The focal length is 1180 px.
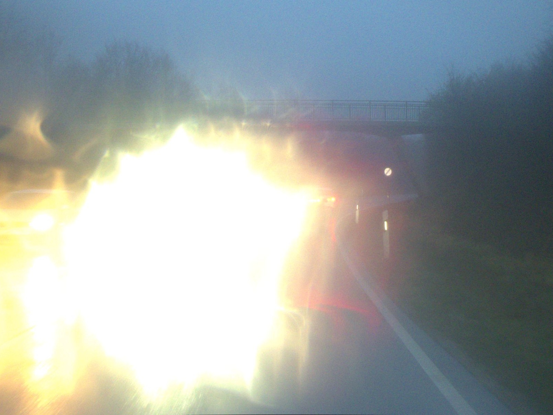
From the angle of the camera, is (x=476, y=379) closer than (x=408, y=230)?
Yes

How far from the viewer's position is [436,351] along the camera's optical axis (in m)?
11.1

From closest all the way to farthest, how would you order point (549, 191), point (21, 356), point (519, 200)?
point (21, 356), point (549, 191), point (519, 200)

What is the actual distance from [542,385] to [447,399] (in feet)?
2.89

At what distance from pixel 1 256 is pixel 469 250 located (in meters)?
11.4

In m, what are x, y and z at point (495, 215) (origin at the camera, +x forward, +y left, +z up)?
(39.40, -7.30, -0.28)

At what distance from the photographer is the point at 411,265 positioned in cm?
2362

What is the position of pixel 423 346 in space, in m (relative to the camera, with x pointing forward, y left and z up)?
(11.75, -1.45, -1.37)

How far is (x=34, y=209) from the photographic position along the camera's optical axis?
2735cm

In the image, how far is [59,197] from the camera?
1084 inches

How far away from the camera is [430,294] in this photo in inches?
678

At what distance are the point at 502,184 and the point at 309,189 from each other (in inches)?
268

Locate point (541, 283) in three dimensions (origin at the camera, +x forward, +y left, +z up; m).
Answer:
(20.24, -4.53, -1.28)

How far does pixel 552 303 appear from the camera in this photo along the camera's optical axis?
17.3 meters

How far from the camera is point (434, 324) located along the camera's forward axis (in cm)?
1384

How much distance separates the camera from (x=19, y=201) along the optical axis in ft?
90.0

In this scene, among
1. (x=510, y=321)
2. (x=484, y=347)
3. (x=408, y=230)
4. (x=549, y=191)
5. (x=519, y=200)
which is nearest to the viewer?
(x=484, y=347)

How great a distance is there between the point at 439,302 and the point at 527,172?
57.7 feet

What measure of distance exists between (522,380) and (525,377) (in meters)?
0.12

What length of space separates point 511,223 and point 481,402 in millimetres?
31686

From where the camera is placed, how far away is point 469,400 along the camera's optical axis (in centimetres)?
862

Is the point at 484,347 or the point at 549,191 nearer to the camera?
the point at 484,347

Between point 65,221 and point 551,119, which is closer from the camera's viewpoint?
point 65,221
